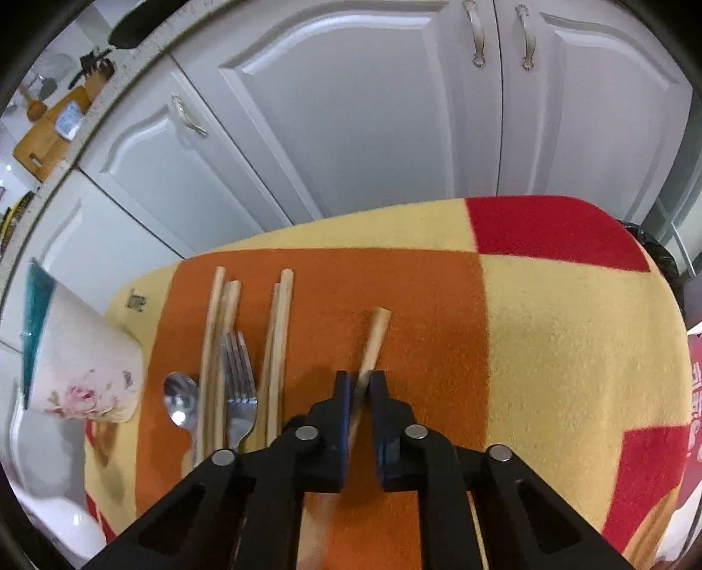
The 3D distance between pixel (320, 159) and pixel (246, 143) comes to 0.14 meters.
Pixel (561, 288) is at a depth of 0.12 meters.
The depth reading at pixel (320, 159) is 0.42 meters.
